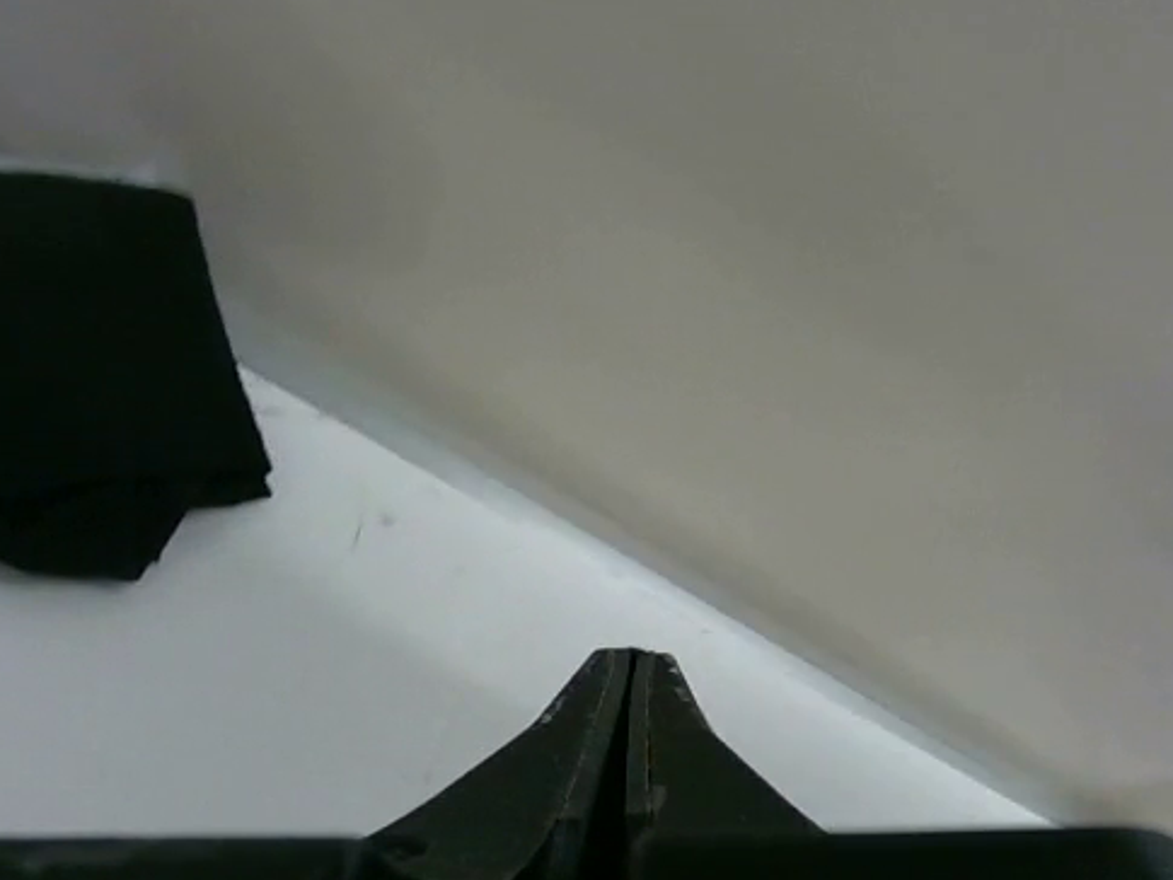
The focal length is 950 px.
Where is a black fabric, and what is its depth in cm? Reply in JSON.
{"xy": [78, 412], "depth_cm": 40.0}
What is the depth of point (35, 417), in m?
0.389
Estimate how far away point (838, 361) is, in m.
0.473
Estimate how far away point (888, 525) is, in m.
0.557
